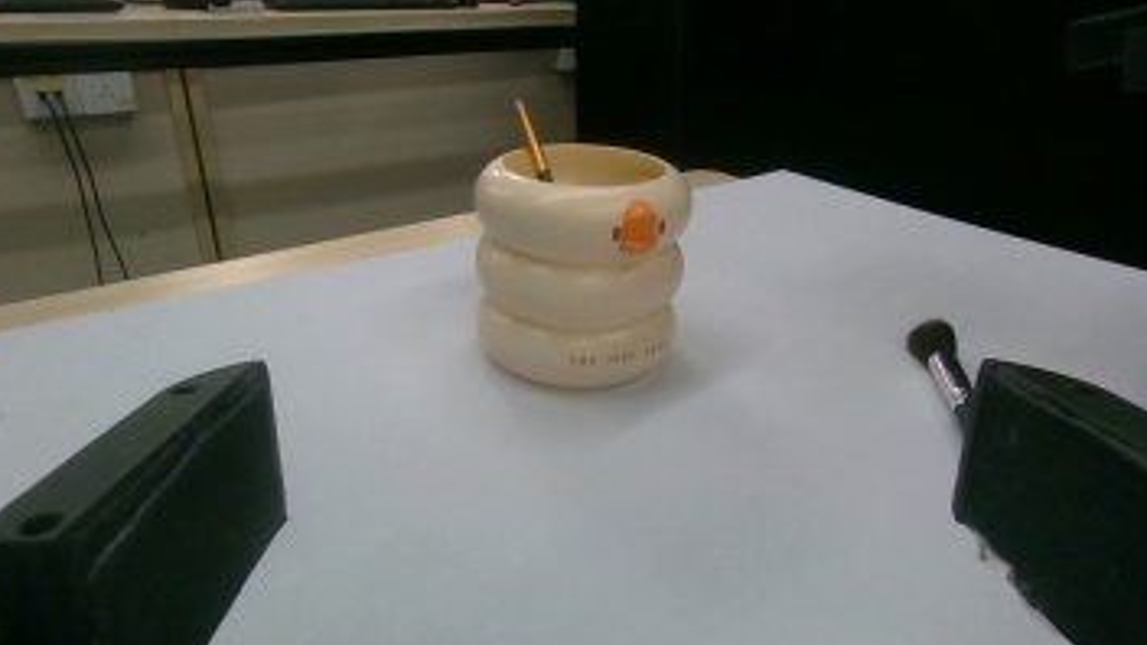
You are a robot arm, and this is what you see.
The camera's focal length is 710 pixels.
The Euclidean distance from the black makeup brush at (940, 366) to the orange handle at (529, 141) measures 23.6cm.
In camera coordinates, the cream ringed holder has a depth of 30.5cm.
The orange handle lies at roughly 35.3cm from the camera.
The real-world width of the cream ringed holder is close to 9.6cm.
